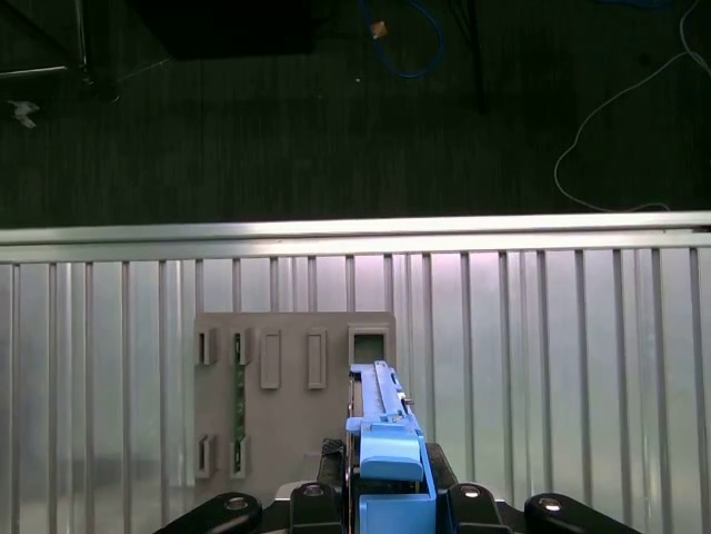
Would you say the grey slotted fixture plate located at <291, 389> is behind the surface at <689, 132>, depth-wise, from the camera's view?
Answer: no
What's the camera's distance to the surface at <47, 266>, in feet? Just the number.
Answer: 1.5
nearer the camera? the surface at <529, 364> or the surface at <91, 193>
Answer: surface at <529, 364>
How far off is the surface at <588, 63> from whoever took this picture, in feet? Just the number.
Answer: 4.3
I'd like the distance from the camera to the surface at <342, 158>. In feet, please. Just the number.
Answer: 4.3
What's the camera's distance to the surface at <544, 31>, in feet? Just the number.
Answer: 4.3
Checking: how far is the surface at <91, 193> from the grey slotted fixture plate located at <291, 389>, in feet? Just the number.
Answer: 3.9
